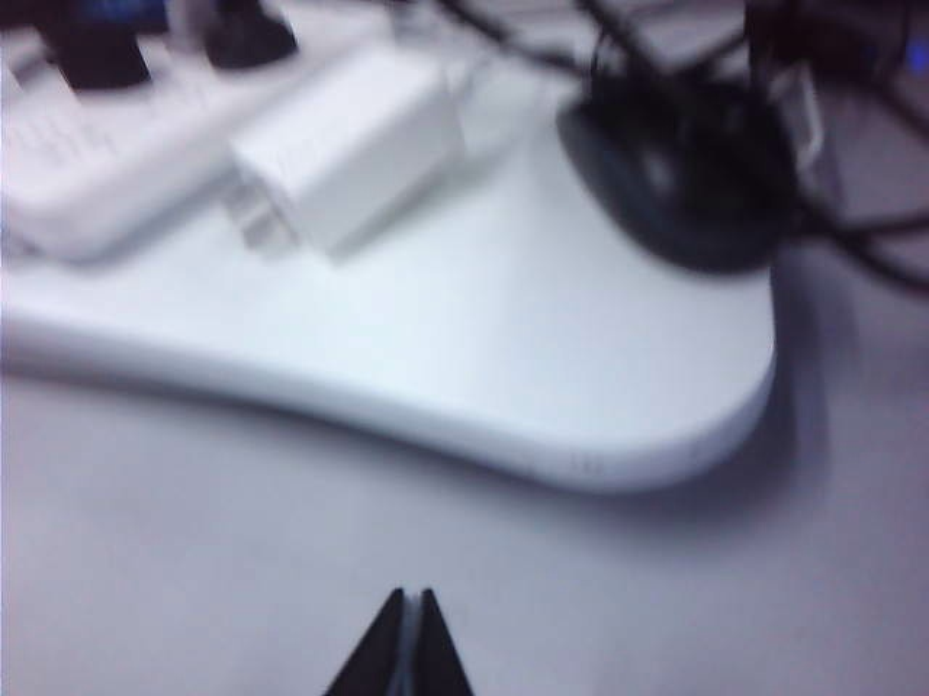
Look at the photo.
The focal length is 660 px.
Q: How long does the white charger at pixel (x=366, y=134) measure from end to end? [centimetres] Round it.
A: 9
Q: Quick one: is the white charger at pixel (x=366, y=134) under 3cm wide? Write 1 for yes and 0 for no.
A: 0
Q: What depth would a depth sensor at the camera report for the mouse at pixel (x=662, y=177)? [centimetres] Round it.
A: 20
